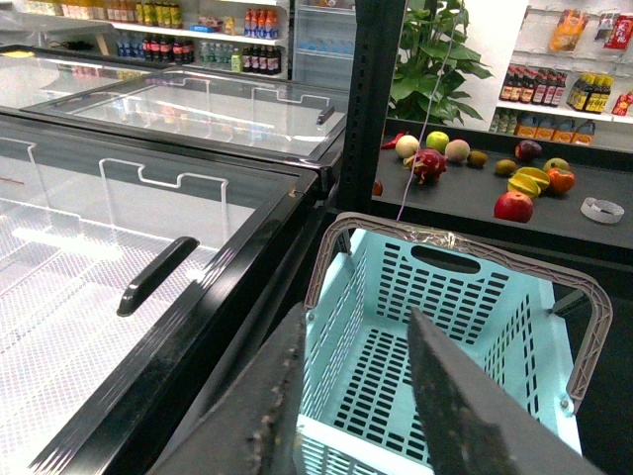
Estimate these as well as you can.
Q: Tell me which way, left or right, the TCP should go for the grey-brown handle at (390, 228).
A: Right, as far as I can tell.
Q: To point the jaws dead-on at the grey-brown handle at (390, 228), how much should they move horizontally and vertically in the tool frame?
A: Move the gripper 2.8 in right and 5.2 in down.
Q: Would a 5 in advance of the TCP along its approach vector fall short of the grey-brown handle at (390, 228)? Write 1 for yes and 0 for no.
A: 1
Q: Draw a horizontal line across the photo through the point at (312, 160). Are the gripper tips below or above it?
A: In the photo, the gripper tips are below the point at (312, 160).
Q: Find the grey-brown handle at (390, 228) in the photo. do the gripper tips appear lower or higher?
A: The gripper tips are lower in the photo.
